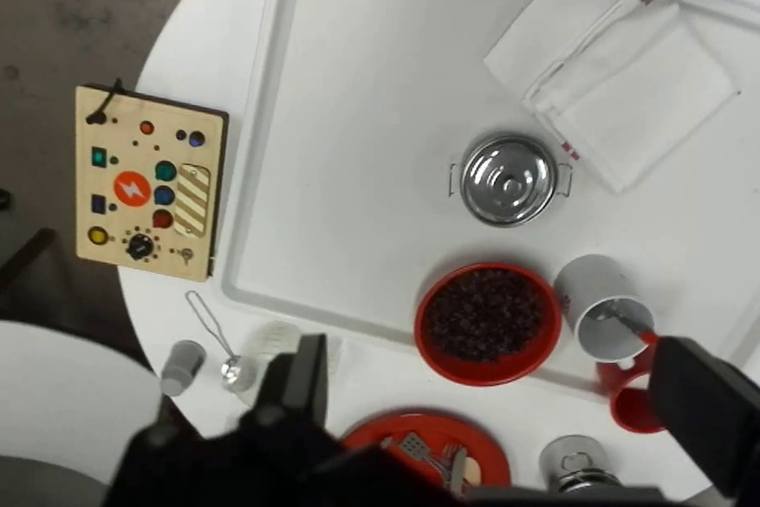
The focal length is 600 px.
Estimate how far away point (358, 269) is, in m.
0.708
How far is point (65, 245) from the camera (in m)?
1.643
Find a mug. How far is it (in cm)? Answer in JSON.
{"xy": [585, 279], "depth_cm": 64.9}
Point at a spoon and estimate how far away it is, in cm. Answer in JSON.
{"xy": [626, 321], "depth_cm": 64.9}
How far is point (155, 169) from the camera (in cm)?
65.6
